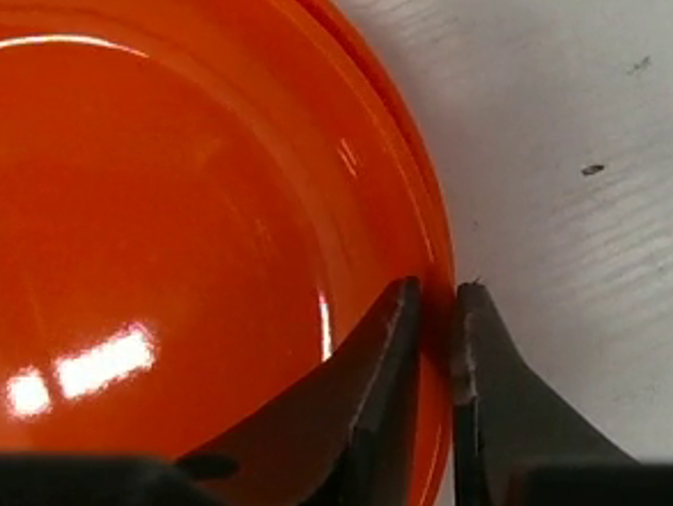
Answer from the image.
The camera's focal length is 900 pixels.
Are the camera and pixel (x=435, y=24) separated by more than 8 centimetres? yes
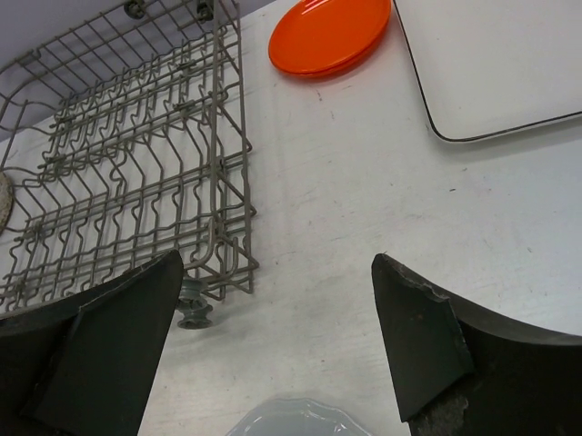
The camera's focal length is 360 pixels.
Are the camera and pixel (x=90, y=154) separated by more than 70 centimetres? no
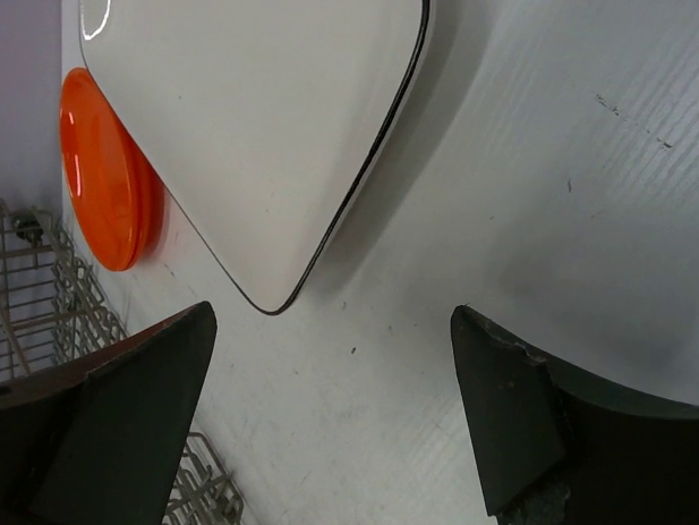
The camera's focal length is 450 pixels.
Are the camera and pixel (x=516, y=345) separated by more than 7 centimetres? yes
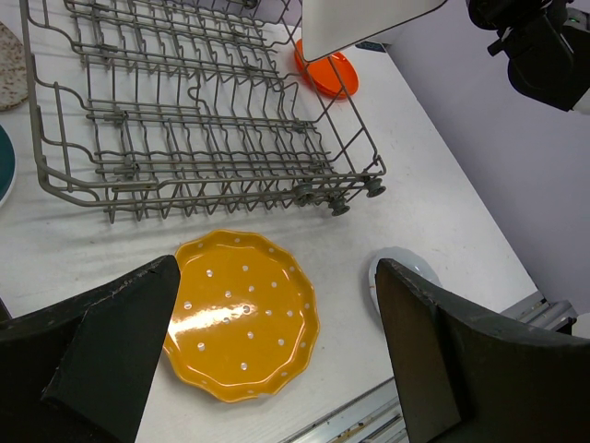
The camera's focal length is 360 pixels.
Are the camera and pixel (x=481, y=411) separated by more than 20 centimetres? no
